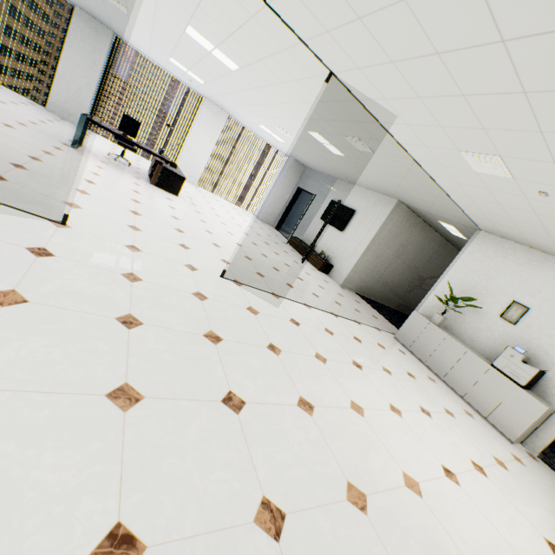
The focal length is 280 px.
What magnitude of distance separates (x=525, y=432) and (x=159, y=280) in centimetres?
596

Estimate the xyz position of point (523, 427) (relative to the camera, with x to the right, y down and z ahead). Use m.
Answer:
(3.83, 2.33, 4.33)

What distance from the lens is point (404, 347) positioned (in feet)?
20.2

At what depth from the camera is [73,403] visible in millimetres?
1472

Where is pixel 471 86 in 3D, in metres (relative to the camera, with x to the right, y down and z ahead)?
(1.62, -1.59, 2.31)

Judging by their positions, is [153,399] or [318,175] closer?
[153,399]

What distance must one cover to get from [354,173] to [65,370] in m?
7.98

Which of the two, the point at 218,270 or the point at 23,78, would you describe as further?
the point at 23,78

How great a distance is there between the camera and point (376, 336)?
5766mm

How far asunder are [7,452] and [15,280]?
1.33 metres

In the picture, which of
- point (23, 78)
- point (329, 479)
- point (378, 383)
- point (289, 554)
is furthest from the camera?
point (23, 78)

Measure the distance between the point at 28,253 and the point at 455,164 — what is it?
4.97 meters

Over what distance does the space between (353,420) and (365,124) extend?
161 inches

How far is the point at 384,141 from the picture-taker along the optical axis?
449 cm

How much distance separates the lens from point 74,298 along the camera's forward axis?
7.05 feet

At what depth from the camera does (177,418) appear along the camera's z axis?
1717mm

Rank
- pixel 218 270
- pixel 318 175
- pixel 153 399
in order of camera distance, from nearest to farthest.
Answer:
pixel 153 399
pixel 218 270
pixel 318 175

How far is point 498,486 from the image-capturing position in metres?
3.03

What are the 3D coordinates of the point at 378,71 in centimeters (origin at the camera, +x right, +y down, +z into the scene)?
(103, -210, 284)

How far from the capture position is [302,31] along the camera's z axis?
9.62 feet

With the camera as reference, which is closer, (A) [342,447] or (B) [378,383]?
(A) [342,447]

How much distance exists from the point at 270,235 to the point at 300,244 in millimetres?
1175

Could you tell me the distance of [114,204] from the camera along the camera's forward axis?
4.45m
